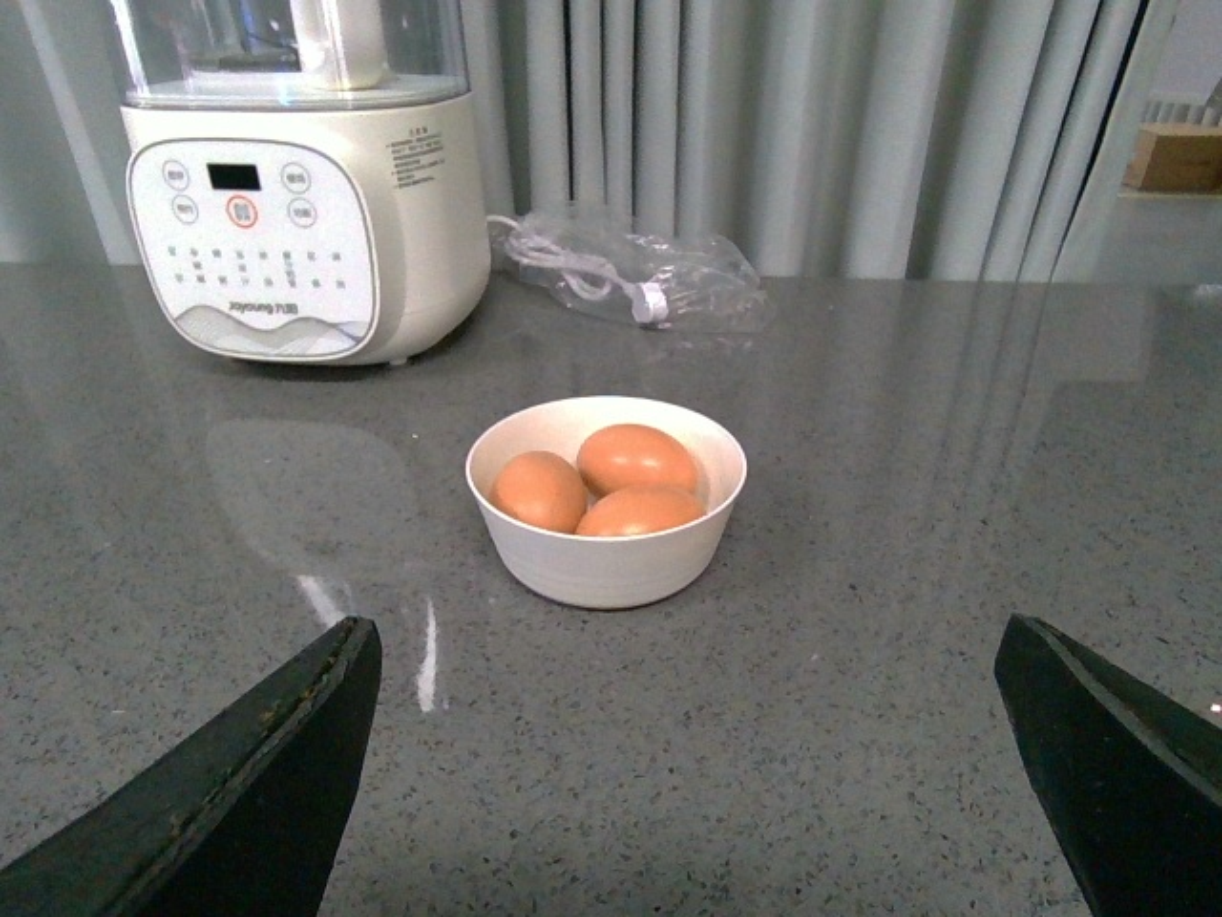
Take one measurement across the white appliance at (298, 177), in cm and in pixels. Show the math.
Real size ~ 21.1 cm
Endpoints: (128, 192), (476, 162)
Size in pixels = sqrt((476 - 128)**2 + (192 - 162)**2) = 349 px
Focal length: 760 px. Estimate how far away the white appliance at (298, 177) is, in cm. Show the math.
Depth = focal length * real size / size in pixels = 760 * 21.1 / 349 = 45.9 cm
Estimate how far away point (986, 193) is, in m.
0.673
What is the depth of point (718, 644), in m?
0.295
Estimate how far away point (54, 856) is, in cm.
6.0
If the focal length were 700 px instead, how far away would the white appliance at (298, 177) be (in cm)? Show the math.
Depth = focal length * real size / size in pixels = 700 * 21.1 / 349 = 42.3 cm
